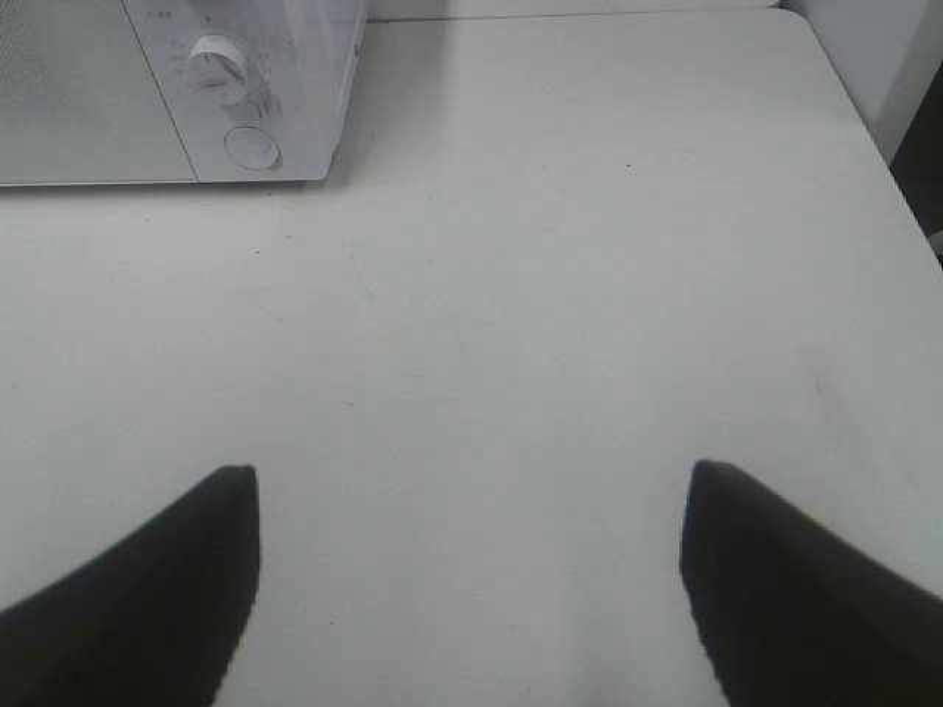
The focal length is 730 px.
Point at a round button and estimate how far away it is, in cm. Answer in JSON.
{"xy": [251, 146], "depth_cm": 50.0}
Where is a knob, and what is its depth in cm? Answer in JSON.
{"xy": [221, 72], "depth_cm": 43.8}
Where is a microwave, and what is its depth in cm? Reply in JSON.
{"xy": [123, 89], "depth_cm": 46.8}
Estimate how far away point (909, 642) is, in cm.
7.0
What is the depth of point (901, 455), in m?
0.389
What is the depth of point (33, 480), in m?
0.402
